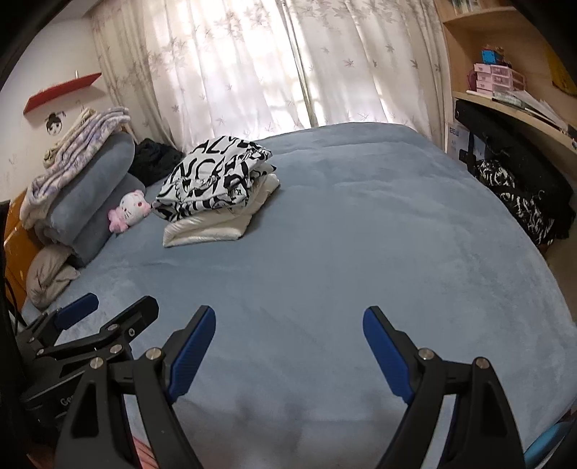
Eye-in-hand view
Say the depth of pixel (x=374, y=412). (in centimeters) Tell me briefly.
The depth of pixel (x=374, y=412) is 20.3 cm.
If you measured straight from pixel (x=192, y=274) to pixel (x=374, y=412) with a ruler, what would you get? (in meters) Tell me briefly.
The distance separating pixel (x=192, y=274) and pixel (x=374, y=412) is roughly 0.455 m.
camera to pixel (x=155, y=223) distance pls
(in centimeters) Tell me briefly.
The estimated depth of pixel (x=155, y=223) from the camera is 74.5 cm.
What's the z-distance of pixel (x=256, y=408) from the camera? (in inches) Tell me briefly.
Looking through the camera, pixel (x=256, y=408) is about 9.4 in away.
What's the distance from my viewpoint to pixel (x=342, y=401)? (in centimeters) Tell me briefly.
The z-distance from the camera to pixel (x=342, y=401) is 22.5 cm.
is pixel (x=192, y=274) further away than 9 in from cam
Yes.
